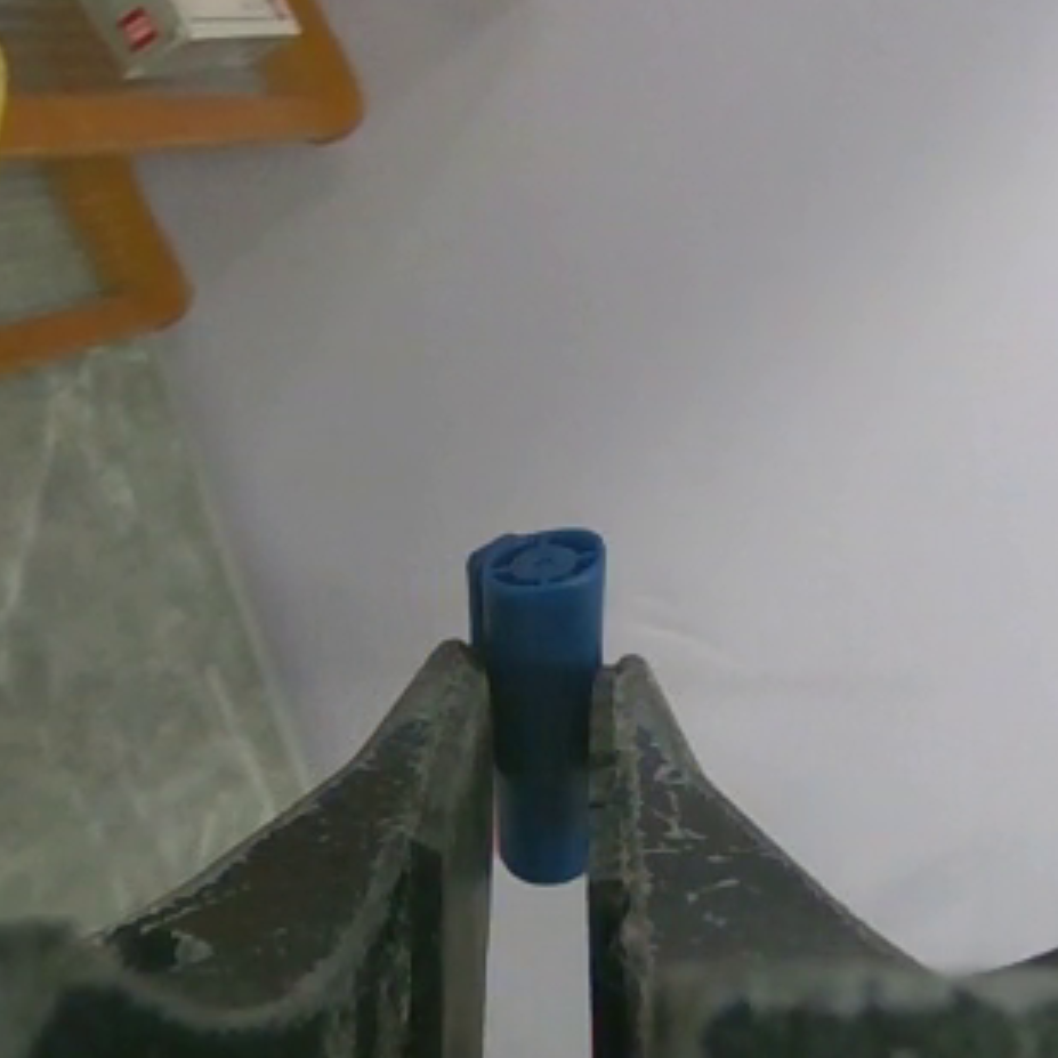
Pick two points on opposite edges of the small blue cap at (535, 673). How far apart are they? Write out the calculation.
Actual span ≈ 3.4 cm
Edges: (535, 532), (535, 885)
Span in the image = 885 - 532 = 353 px
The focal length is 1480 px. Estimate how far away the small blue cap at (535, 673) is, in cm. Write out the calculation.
Depth = focal length · actual span / span in the image = 1480 · 3.4 / 353 = 14.3 cm
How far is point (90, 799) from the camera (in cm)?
61.9
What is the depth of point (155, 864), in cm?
63.7
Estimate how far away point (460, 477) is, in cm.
79.8
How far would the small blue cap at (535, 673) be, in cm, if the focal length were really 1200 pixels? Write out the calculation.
Depth = focal length · actual span / span in the image = 1200 · 3.4 / 353 = 11.6 cm
